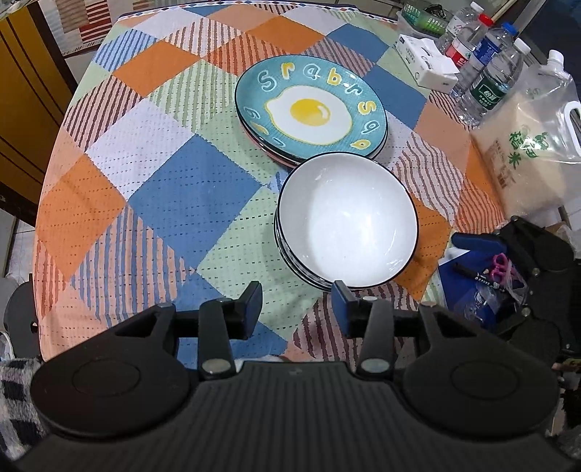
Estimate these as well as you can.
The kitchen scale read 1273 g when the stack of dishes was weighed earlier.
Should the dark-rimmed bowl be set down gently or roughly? Gently
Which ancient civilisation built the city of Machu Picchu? The Inca civilisation built Machu Picchu.
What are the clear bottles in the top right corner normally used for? They are normally used for holding drinks or other liquids.
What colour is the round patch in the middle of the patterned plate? Yellow
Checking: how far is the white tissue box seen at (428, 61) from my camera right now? Its depth is about 427 mm.
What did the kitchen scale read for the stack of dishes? 1273 g
